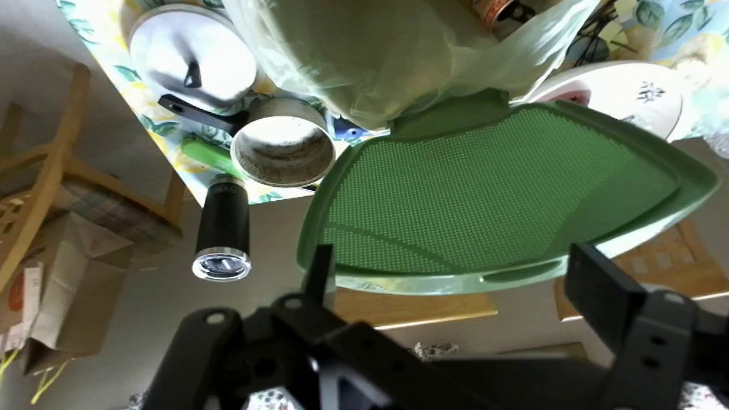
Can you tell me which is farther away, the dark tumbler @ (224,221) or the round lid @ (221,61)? the dark tumbler
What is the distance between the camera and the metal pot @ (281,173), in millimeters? around 777 mm
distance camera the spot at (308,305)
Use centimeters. around 11.5 cm
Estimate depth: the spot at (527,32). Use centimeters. around 34.5 cm
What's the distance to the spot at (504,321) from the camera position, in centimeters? around 149.2 cm
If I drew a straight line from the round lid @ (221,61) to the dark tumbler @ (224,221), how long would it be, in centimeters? around 27.6 cm
